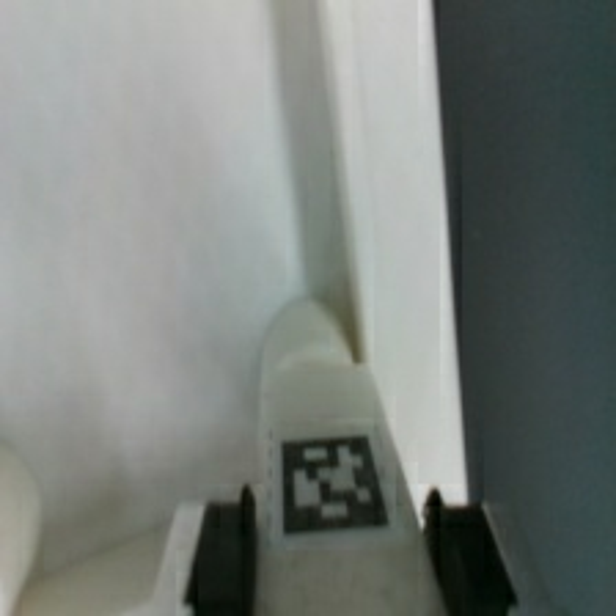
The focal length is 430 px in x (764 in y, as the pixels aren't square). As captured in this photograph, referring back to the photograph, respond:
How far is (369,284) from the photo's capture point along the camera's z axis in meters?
0.128

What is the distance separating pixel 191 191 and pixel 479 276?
4.13 inches

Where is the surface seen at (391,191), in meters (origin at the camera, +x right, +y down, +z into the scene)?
(0.023, -0.018, 0.123)

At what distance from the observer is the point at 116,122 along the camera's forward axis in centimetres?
13.8

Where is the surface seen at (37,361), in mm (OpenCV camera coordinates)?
(-94, 11, 149)

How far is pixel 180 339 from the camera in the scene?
0.152m

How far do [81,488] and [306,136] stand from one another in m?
0.108

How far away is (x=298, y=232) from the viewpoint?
5.89 inches

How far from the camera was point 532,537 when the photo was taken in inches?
7.26

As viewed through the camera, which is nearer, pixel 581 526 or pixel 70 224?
pixel 70 224

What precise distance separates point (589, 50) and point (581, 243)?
3.9 cm

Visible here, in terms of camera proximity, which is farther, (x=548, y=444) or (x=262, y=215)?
(x=548, y=444)

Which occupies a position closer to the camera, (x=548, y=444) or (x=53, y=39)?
(x=53, y=39)

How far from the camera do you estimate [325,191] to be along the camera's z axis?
0.486ft

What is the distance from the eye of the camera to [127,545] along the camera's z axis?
159mm

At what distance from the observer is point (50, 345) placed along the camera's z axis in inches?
5.83

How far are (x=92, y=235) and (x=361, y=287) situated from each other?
0.089 m

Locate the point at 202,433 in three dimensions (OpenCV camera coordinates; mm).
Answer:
(-40, 27, 158)

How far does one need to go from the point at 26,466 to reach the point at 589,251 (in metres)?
0.211

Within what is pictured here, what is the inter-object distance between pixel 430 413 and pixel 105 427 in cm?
11.2

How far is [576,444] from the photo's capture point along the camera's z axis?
179 millimetres
